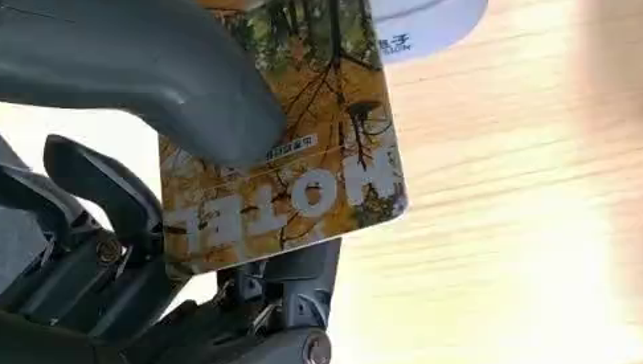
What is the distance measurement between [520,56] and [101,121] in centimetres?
16.9

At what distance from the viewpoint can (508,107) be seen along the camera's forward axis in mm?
239

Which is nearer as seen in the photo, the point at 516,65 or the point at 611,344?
the point at 516,65

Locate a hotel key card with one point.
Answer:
(287, 101)

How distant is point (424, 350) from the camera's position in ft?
1.208

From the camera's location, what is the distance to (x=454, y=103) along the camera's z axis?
0.237 metres

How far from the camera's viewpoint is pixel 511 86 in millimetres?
232

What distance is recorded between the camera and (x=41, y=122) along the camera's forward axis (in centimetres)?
23.8

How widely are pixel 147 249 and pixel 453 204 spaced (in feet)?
0.547

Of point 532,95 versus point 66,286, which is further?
point 532,95

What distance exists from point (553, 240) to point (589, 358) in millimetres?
125

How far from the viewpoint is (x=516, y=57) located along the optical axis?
8.79 inches

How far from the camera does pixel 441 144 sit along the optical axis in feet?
0.826

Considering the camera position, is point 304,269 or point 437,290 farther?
point 437,290

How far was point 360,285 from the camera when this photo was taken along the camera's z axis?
32.2cm

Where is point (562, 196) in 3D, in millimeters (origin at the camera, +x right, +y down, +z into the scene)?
(111, 7, 274)

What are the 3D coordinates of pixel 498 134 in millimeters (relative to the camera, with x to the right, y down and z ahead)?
(73, -19, 248)

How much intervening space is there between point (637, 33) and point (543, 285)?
0.152 m
